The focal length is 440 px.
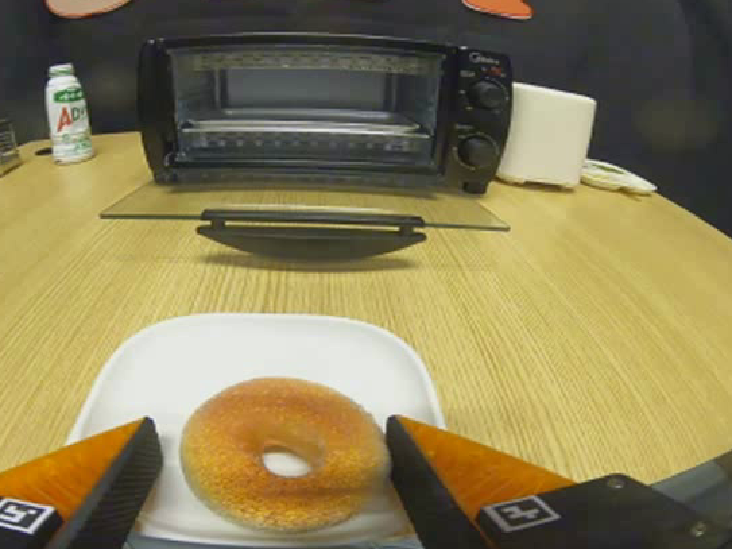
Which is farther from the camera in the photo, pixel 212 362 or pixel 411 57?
pixel 411 57

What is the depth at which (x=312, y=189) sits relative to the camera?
43.0 centimetres

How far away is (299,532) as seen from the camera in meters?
0.112

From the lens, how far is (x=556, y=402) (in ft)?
0.670

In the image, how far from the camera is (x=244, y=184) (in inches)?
16.93

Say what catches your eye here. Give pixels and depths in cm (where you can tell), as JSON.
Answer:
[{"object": "bagel", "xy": [286, 452]}, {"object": "bottle", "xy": [66, 113], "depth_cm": 45.8}, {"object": "white appliance", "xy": [547, 134], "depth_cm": 46.8}, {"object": "toaster oven", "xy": [325, 109]}]

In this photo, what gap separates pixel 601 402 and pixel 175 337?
23.2cm

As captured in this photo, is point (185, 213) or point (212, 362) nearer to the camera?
point (212, 362)

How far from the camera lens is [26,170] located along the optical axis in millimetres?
492

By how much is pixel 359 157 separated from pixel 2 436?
40.0 centimetres

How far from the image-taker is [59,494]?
7.8cm

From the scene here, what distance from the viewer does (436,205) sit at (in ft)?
1.369

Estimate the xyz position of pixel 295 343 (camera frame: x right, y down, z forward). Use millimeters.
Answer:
(-35, 41, 221)

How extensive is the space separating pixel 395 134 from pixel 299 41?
0.140 metres

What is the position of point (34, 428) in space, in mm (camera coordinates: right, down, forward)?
(-145, 82, 145)

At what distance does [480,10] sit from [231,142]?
682 mm

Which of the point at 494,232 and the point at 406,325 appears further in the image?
the point at 494,232

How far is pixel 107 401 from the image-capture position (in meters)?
0.160
